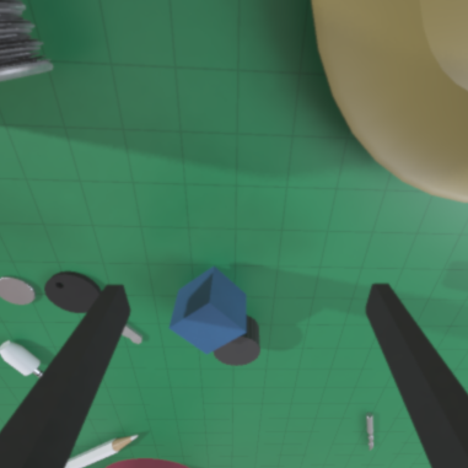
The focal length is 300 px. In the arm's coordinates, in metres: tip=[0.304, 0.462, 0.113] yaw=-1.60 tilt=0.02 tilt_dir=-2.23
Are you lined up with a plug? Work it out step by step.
Plug: pixel (20, 359)
Spot straight below the gripper: (247, 255)
Error right in the picture ~ -0.130 m
Error up in the picture ~ -0.066 m
Picture right, in the arm's axes = (cos(yaw), sin(yaw)) = (cos(-1.60), sin(-1.60)) = (-0.029, -1.000)
Picture up, in the arm's axes = (-sin(yaw), cos(yaw)) = (1.000, -0.029)
Move = error right * picture right + error up * picture up = -0.130 * (-0.029, -1.000) + (-0.066) * (1.000, -0.029) = (-0.062, 0.132) m
Goal = tip + move = (0.304, 0.462) + (-0.062, 0.132) = (0.242, 0.594) m
Distance to move = sqrt((-0.062)**2 + 0.132**2) = 0.146 m
Lined up (within 0.02 m)? 0.146 >= 0.02, so no
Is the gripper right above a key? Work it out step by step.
Key: pixel (79, 296)
Spot straight below the gripper: (247, 255)
Error right in the picture ~ -0.086 m
Error up in the picture ~ -0.023 m
Picture right, in the arm's axes = (cos(yaw), sin(yaw)) = (cos(-1.60), sin(-1.60)) = (-0.029, -1.000)
Picture up, in the arm's axes = (-sin(yaw), cos(yaw)) = (1.000, -0.029)
Move = error right * picture right + error up * picture up = -0.086 * (-0.029, -1.000) + (-0.023) * (1.000, -0.029) = (-0.021, 0.087) m
Goal = tip + move = (0.304, 0.462) + (-0.021, 0.087) = (0.283, 0.549) m
Distance to move = sqrt((-0.021)**2 + 0.087**2) = 0.089 m
Lined up (within 0.02 m)? 0.089 >= 0.02, so no
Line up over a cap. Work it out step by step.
Cap: pixel (241, 347)
Spot straight below the gripper: (247, 255)
Error right in the picture ~ -0.004 m
Error up in the picture ~ -0.048 m
Picture right, in the arm's axes = (cos(yaw), sin(yaw)) = (cos(-1.60), sin(-1.60)) = (-0.029, -1.000)
Picture up, in the arm's axes = (-sin(yaw), cos(yaw)) = (1.000, -0.029)
Move = error right * picture right + error up * picture up = -0.004 * (-0.029, -1.000) + (-0.048) * (1.000, -0.029) = (-0.048, 0.005) m
Goal = tip + move = (0.304, 0.462) + (-0.048, 0.005) = (0.256, 0.467) m
Distance to move = sqrt((-0.048)**2 + 0.005**2) = 0.048 m
Lined up before moving (within 0.02 m)? 0.048 >= 0.02, so no
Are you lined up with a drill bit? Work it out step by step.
Drill bit: pixel (370, 429)
Spot straight below the gripper: (247, 255)
Error right in the picture ~ 0.094 m
Error up in the picture ~ -0.166 m
Picture right, in the arm's axes = (cos(yaw), sin(yaw)) = (cos(-1.60), sin(-1.60)) = (-0.029, -1.000)
Picture up, in the arm's axes = (-sin(yaw), cos(yaw)) = (1.000, -0.029)
Move = error right * picture right + error up * picture up = 0.094 * (-0.029, -1.000) + (-0.166) * (1.000, -0.029) = (-0.169, -0.089) m
Goal = tip + move = (0.304, 0.462) + (-0.169, -0.089) = (0.135, 0.373) m
Distance to move = sqrt((-0.169)**2 + (-0.089)**2) = 0.191 m
Lined up (within 0.02 m)? 0.191 >= 0.02, so no
